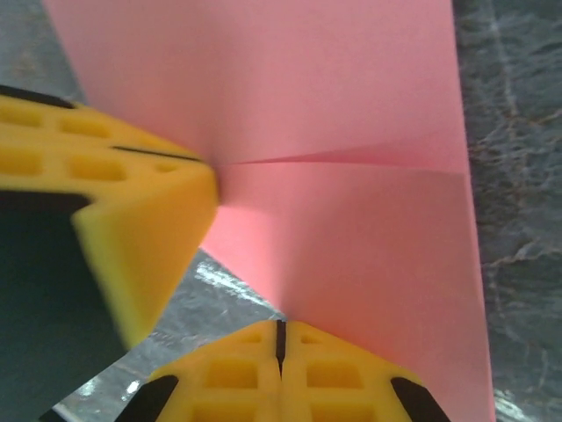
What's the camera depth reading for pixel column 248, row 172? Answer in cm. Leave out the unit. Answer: 8.2
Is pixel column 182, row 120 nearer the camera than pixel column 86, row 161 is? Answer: no
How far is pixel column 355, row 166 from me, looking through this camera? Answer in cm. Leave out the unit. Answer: 6.9
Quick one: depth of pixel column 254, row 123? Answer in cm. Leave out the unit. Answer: 7.6
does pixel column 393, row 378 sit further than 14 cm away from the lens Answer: no
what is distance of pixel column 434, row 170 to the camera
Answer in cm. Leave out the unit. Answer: 6.2
